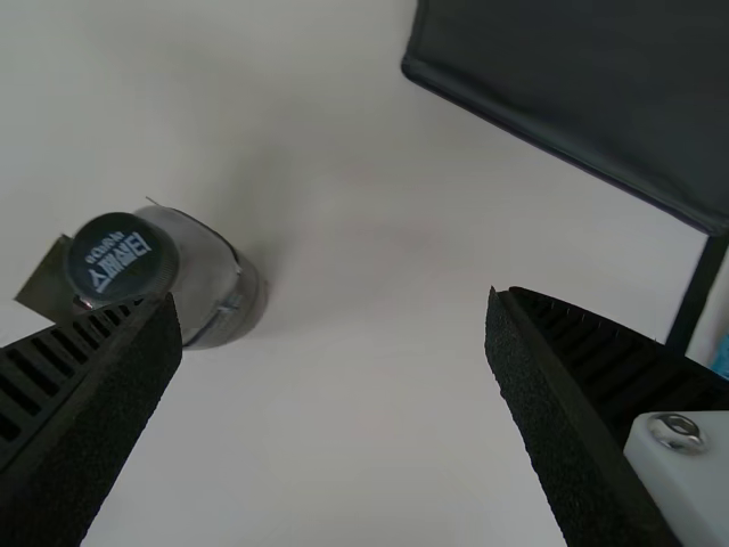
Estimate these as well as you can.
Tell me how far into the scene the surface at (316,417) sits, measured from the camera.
Roughly 327 millimeters.
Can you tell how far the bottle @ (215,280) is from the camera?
Roughly 219 millimeters.
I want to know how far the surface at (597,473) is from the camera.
Roughly 62 millimeters.
